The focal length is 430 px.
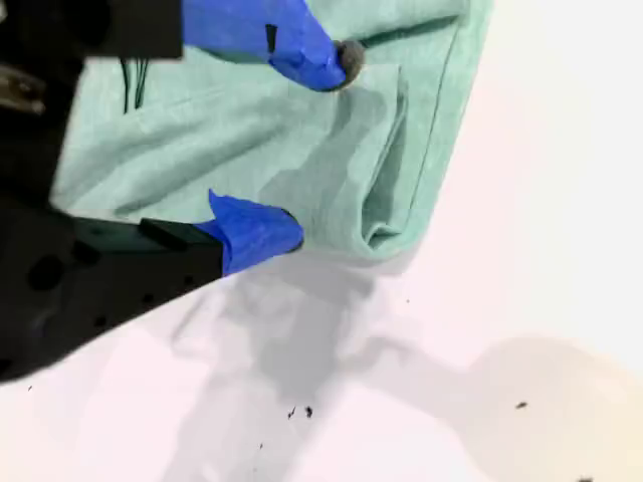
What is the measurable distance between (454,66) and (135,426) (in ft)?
0.674

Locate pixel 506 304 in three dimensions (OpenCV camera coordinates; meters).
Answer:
(0.044, 0.022, 0.118)

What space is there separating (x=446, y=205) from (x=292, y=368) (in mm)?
83

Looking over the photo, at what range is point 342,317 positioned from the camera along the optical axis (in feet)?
0.476

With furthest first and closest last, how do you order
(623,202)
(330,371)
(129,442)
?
(129,442) → (330,371) → (623,202)

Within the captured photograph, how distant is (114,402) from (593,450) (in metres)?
0.196

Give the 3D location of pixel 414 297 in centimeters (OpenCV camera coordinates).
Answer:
(2.2, 2.2, 13.2)

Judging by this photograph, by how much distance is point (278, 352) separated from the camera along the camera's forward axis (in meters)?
0.158

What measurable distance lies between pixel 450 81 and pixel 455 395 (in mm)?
98

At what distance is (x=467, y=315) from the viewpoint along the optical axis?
0.404ft

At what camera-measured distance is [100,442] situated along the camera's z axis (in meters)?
0.209

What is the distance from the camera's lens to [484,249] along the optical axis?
0.122 metres

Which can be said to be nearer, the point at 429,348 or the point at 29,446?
the point at 429,348

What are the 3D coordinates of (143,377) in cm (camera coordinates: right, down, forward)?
(-9.0, 7.1, 19.7)

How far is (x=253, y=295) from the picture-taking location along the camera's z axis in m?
0.167

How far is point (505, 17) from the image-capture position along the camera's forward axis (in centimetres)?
12.4

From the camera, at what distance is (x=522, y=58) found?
12.1cm

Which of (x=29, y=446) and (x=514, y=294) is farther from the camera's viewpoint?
(x=29, y=446)

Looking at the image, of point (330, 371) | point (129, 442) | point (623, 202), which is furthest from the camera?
point (129, 442)

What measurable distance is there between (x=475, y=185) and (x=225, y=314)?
11.1 centimetres

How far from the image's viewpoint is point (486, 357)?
0.392 feet

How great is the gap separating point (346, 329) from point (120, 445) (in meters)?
0.137
